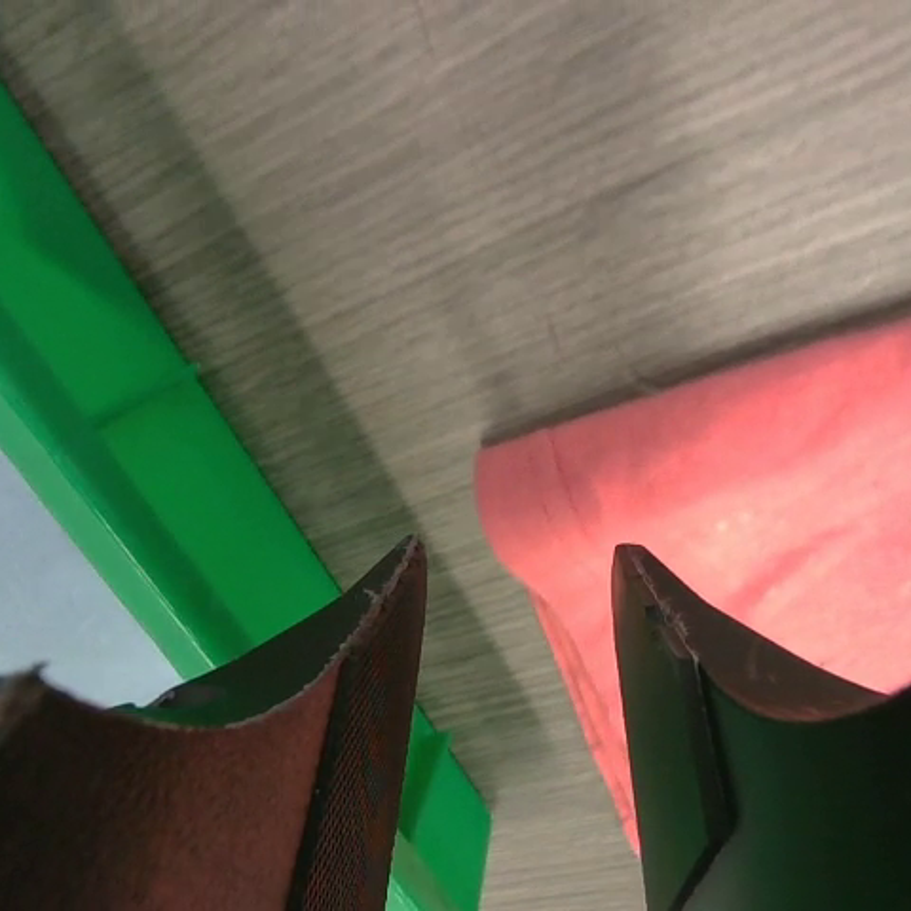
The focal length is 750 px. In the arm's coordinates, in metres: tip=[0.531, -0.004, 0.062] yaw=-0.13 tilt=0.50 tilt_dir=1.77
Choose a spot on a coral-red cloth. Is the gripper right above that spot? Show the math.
Coral-red cloth: at (908, 494)
Going straight down, the gripper lands at: (552, 472)
Error right in the image ≈ 0.085 m
Error up in the image ≈ 0.000 m
Image right, in the arm's axes = (cos(yaw), sin(yaw)) = (cos(-0.13), sin(-0.13)) = (0.992, -0.130)
Image up, in the arm's axes = (-sin(yaw), cos(yaw)) = (0.130, 0.992)
Move = error right · image right + error up · image up = 0.085 · (0.992, -0.130) + 0.000 · (0.130, 0.992) = (0.084, -0.011) m
New position = tip + move = (0.531, -0.004) + (0.084, -0.011) = (0.615, -0.015) m
Length of the move = √(0.084² + (-0.011)²) = 0.085 m
Lined up (within 0.02 m)? 0.085 ≥ 0.02, so no
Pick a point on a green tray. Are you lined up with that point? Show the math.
Green tray: at (52, 346)
Going straight down, the gripper lands at: (552, 472)
Error right in the image ≈ -0.093 m
Error up in the image ≈ 0.038 m
Image right, in the arm's axes = (cos(yaw), sin(yaw)) = (cos(-0.13), sin(-0.13)) = (0.992, -0.130)
Image up, in the arm's axes = (-sin(yaw), cos(yaw)) = (0.130, 0.992)
Move = error right · image right + error up · image up = -0.093 · (0.992, -0.130) + 0.038 · (0.130, 0.992) = (-0.087, 0.050) m
New position = tip + move = (0.531, -0.004) + (-0.087, 0.050) = (0.444, 0.046) m
Length of the move = √((-0.087)² + 0.050²) = 0.100 m
Lined up (within 0.02 m)? 0.100 ≥ 0.02, so no
